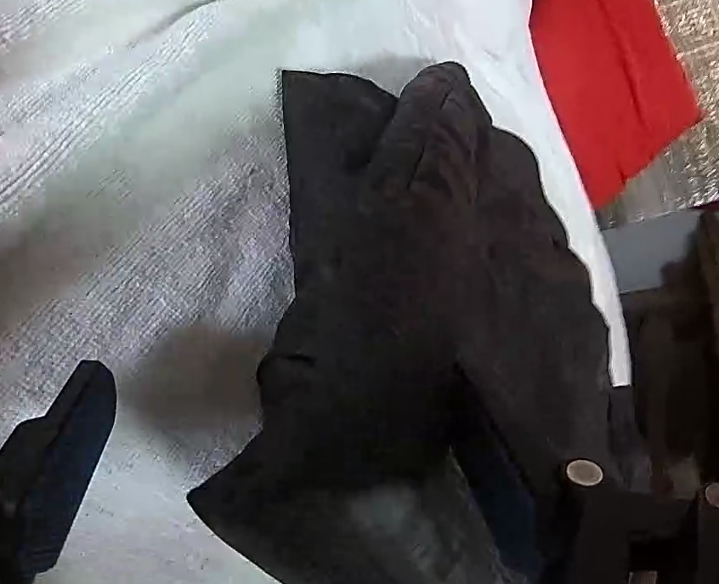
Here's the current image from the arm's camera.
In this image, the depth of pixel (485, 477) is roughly 9.3 centimeters.
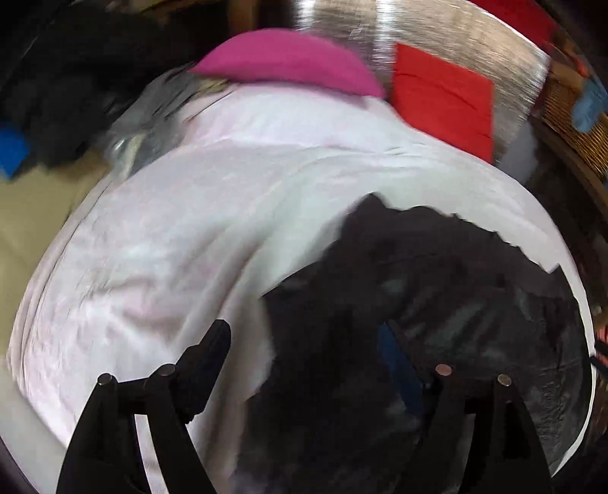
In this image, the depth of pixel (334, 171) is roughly 34.7 centimeters.
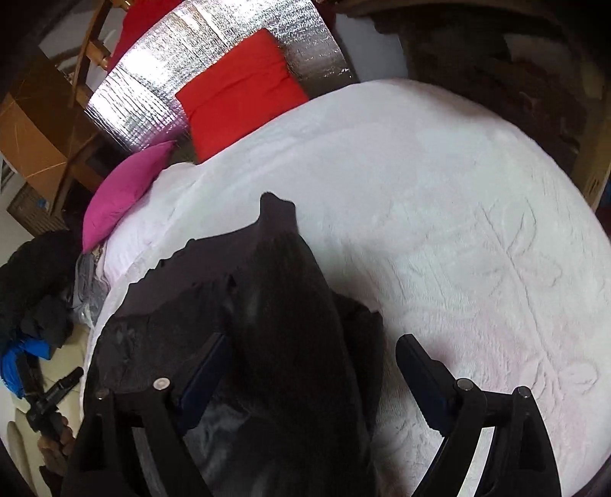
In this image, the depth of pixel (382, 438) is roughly 11.6 centimeters.
